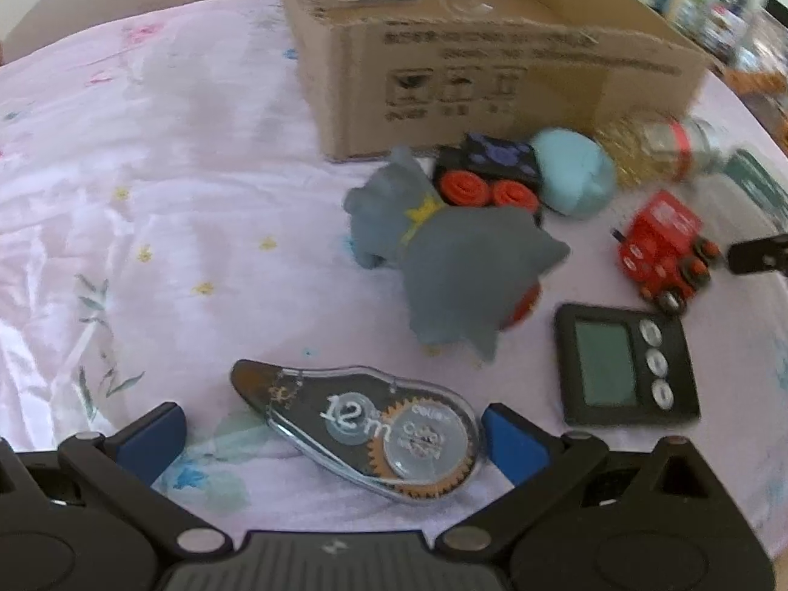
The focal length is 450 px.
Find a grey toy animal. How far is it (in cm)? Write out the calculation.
Location: (468, 263)
Edge pixels: (352, 189), (517, 307)
Size in the image = sqrt((517 - 352)^2 + (307 - 189)^2) = 203 px
True size: about 6.8 cm
Depth = focal length * true size / size in the image = 450 * 6.8 / 203 = 15.1 cm
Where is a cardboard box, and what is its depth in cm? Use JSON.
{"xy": [569, 53], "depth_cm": 17.3}
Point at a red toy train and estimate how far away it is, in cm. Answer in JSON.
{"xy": [664, 252], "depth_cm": 16.2}
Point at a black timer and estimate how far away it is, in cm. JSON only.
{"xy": [627, 370], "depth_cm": 15.0}
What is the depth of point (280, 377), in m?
0.148
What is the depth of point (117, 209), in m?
0.196
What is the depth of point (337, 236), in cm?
19.2
